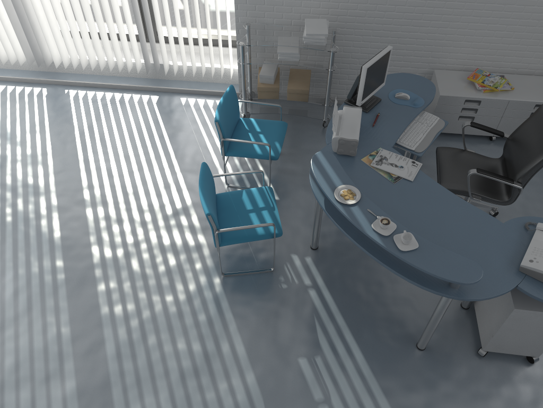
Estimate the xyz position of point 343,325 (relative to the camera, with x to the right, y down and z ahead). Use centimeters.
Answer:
(49, 83, 323)

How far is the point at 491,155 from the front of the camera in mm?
4412

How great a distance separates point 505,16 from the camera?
412 cm

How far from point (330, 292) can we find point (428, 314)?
0.70 metres

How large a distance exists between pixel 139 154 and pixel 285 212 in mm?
1522

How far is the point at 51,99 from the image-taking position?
4959 mm

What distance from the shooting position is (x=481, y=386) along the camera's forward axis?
2960 mm

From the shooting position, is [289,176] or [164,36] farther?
[164,36]

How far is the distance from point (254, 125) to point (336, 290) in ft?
5.17

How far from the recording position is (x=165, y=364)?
304 centimetres

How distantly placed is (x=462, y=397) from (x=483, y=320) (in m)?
0.50

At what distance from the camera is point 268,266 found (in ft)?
11.7

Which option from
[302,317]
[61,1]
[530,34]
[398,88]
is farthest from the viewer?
[61,1]

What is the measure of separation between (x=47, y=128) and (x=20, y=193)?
2.88 feet

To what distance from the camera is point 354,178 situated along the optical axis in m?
3.12

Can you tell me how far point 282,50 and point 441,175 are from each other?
1760mm

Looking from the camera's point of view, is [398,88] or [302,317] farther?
[398,88]

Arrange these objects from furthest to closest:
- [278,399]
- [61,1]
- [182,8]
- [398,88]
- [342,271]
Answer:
[182,8], [61,1], [398,88], [342,271], [278,399]

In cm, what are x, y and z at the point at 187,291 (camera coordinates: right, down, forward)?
(-61, 63, 341)

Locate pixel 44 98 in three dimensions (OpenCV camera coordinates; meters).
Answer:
(-2.40, -1.11, 4.97)

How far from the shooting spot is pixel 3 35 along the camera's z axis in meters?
4.92

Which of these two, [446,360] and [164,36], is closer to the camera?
[446,360]

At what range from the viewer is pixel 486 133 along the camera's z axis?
177 inches
